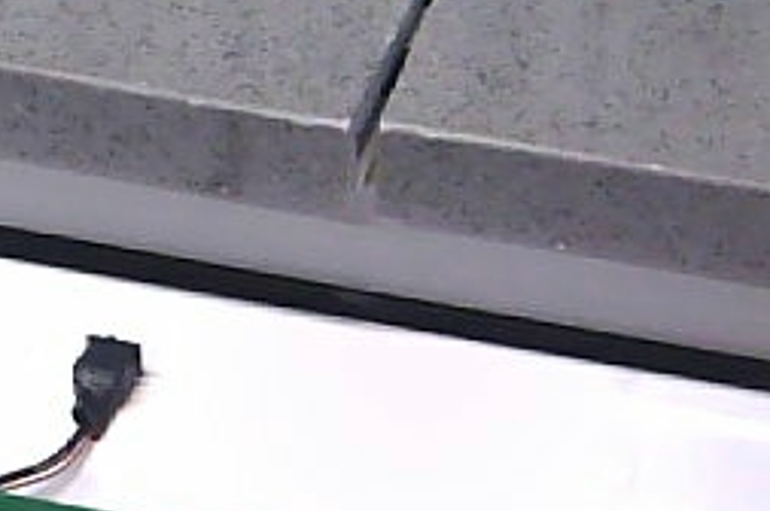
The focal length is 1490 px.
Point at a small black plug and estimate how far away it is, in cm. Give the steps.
Pixel: (108, 366)
Edge pixels: (78, 427), (121, 343)
Size in the image = sqrt((121 - 78)^2 + (427 - 343)^2) = 94 px
Actual size ≈ 3.5 cm
Depth = focal length * actual size / size in the image = 1490 * 3.5 / 94 = 55.5 cm
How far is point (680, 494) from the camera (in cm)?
51.6
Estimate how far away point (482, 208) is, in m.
0.52
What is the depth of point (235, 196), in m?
0.54
